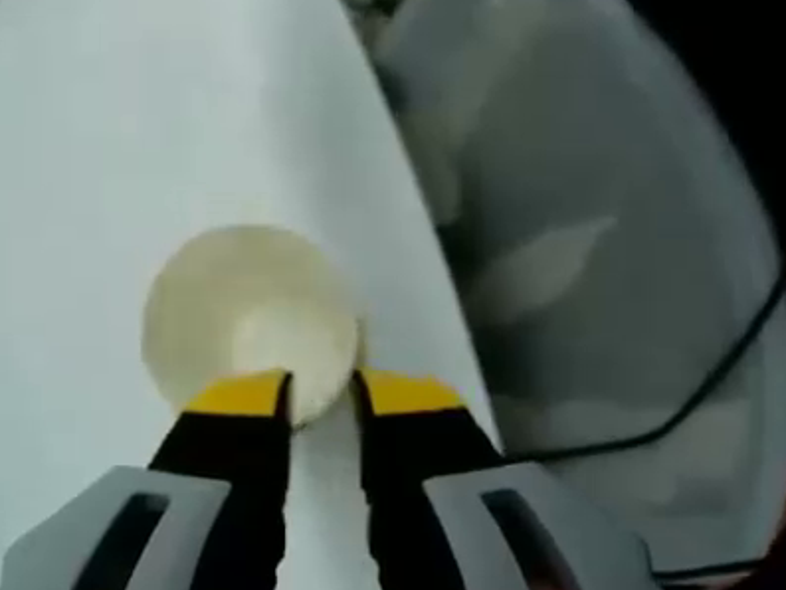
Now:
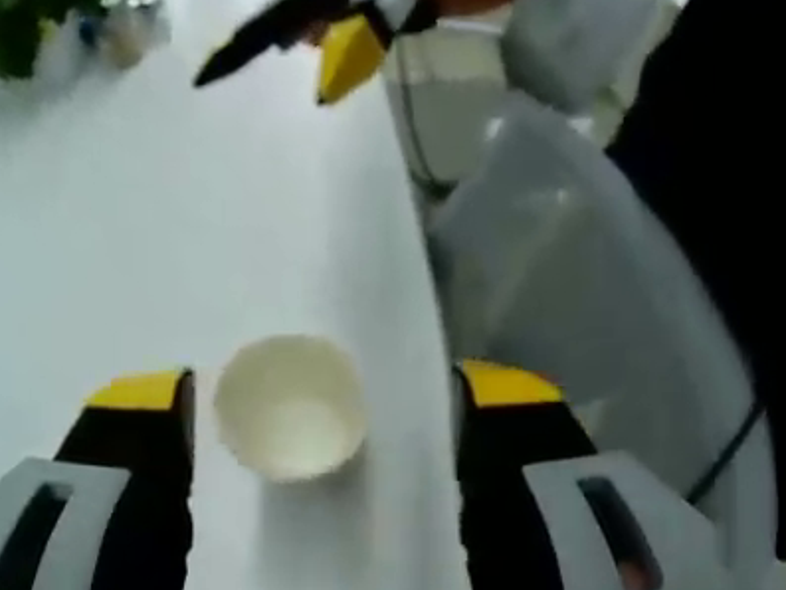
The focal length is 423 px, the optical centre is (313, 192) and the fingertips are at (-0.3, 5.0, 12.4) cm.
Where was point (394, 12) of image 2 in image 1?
out of view
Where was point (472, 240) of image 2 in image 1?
[427, 56]
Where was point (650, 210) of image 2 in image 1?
[636, 12]
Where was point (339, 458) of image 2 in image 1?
[335, 379]
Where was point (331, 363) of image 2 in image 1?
[296, 257]
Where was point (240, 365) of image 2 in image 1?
[180, 267]
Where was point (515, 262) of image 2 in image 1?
[483, 72]
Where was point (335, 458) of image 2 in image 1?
[328, 380]
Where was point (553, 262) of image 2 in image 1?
[530, 78]
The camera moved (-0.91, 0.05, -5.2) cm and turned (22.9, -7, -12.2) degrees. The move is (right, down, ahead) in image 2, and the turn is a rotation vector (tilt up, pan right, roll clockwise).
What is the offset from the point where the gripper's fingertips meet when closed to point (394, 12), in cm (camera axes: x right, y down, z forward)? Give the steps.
Same point in image 1: out of view, so can't triangulate
Depth ≈ 21.4 cm
Right of the camera ≈ 4.4 cm
Down from the camera ≈ -9.9 cm
From the fingertips = (right, down, depth) − fingertips = (4.4, -9.9, 21.4) − (-0.3, 5.0, 12.4) = (4.7, -14.9, 9.0) cm
If I closed now, would that point be between the fingertips? no
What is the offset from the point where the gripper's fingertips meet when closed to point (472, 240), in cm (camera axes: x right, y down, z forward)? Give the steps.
Same point in image 1: (427, 56)
Lens distortion: too large to triangulate
Depth ≈ 33.6 cm
Right of the camera ≈ 13.3 cm
Down from the camera ≈ 4.0 cm
From the fingertips = (right, down, depth) − fingertips = (13.3, 4.0, 33.6) − (-0.3, 5.0, 12.4) = (13.6, -1.0, 21.2) cm
If I closed now, would that point be between the fingertips? no
